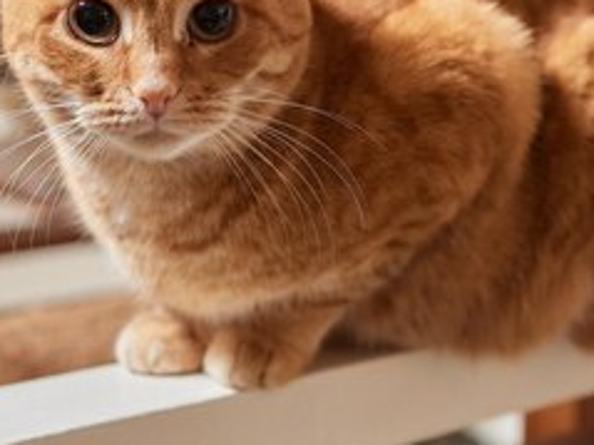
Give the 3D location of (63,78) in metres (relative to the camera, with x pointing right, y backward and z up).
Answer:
(-0.11, -0.68, 0.07)

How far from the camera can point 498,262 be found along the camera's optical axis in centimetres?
80

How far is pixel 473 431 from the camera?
5.27 ft

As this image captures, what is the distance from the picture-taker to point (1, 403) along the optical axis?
0.65 metres

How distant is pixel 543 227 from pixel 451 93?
0.11 m

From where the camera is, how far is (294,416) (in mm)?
721

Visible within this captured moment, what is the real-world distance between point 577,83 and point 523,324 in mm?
138

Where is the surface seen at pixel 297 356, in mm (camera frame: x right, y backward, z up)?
(0, -728, -69)

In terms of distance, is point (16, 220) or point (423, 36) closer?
point (423, 36)

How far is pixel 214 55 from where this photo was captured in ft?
2.24

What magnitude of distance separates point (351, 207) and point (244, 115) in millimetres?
75

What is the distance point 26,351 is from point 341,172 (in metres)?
0.48

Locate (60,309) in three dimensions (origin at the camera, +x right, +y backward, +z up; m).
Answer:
(-0.20, -1.21, -0.07)

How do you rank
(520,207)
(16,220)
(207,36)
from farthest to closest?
(16,220) > (520,207) > (207,36)

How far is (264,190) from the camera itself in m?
0.73

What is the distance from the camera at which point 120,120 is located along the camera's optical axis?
660 millimetres

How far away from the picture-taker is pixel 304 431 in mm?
727

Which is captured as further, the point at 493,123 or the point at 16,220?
the point at 16,220

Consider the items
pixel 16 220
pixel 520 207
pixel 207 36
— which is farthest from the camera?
pixel 16 220

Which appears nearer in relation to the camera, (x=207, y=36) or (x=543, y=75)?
(x=207, y=36)

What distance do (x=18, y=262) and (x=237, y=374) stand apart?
49.3 inches

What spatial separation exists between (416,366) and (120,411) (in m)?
0.19

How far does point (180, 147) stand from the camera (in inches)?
27.0
